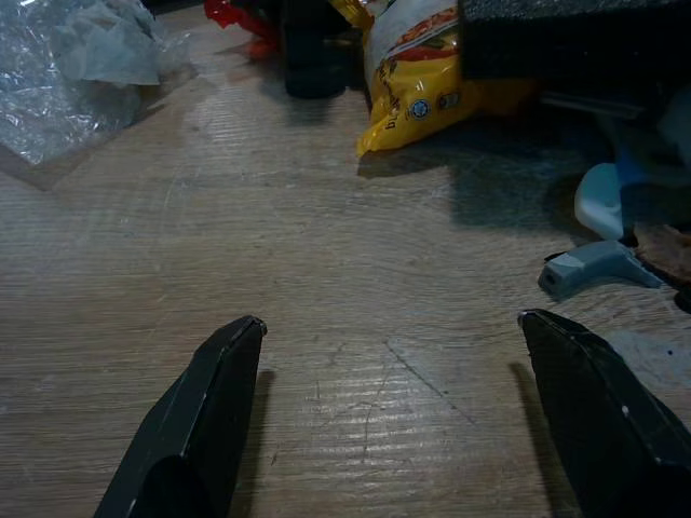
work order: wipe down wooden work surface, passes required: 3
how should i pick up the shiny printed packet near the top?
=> grip it gently by an edge so you don't squash or tear it.
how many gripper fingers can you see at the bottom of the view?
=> there are two gripper fingers, one on each side.
In this picture, how far from the camera is point 309,54 in inches?
=> 8.3 inches.
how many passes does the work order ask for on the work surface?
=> the work order asks for 3 passes.
What distance is the yellow snack wrapper at 432,81 from the camera at in inches?
=> 6.5 inches.
what is distance of point 297,149 to the camera
[inches]
=> 7.4 inches.
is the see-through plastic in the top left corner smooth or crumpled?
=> it's crumpled
Give the 3D distance separating point 119,444 and the yellow snack wrapper at 432,81. [inches]
=> 6.1 inches.
